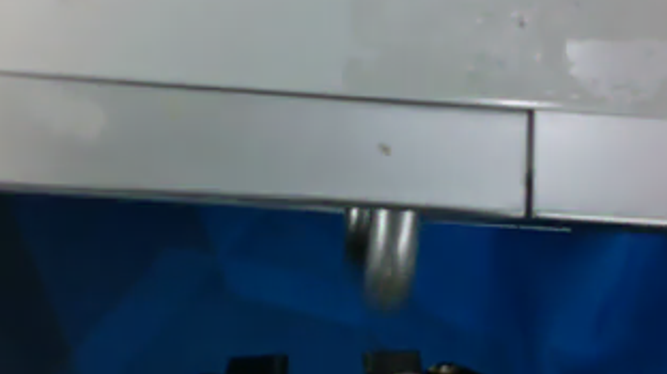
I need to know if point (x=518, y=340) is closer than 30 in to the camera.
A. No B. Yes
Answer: B. Yes
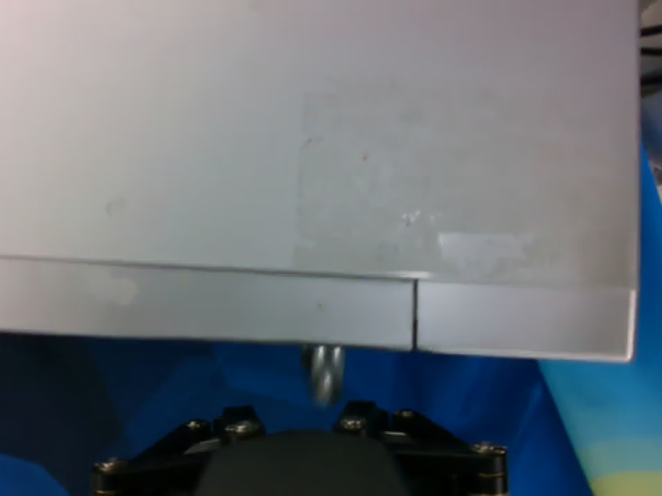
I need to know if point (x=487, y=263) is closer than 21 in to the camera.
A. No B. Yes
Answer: B. Yes
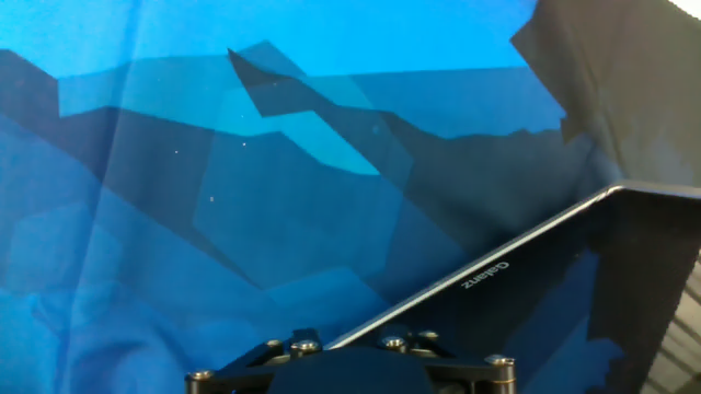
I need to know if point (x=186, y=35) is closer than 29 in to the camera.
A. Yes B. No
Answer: A. Yes
